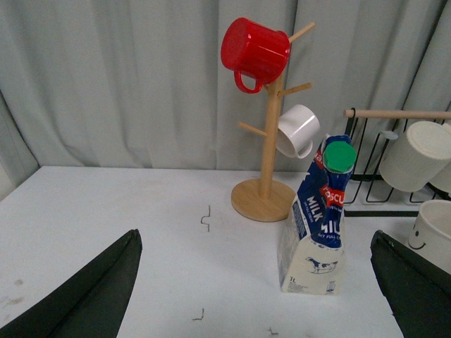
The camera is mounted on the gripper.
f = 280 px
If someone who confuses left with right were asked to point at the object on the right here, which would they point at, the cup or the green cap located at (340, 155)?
the cup
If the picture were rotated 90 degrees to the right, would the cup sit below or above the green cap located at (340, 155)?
above
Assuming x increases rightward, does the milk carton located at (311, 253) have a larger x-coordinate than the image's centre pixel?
yes
